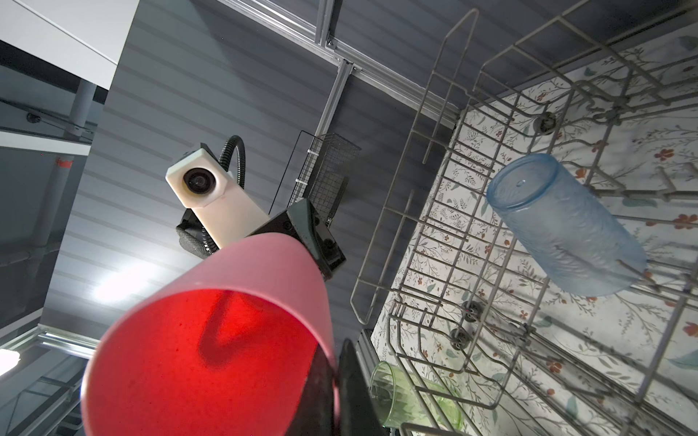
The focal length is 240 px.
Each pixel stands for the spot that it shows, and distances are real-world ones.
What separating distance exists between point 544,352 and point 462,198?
0.340m

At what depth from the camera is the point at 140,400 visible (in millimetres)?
90

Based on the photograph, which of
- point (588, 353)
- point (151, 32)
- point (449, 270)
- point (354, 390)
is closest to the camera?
point (354, 390)

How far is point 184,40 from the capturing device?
0.659m

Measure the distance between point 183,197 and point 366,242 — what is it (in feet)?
2.204

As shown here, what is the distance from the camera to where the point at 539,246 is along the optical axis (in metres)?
0.246

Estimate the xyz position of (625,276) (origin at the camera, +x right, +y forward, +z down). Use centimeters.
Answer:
(27.4, 23.2, 5.6)

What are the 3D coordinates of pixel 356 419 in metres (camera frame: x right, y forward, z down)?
(0.005, 0.062, 0.048)

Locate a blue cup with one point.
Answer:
(566, 226)

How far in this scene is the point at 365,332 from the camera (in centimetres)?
82.1

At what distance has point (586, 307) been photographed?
0.297m

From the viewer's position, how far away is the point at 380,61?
0.710 metres

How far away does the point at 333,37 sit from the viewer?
2.266ft

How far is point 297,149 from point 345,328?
1.918 feet

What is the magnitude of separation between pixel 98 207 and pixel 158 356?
825 millimetres

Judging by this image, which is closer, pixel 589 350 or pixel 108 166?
pixel 589 350

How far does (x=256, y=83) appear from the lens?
698mm

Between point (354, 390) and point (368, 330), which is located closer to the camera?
point (354, 390)
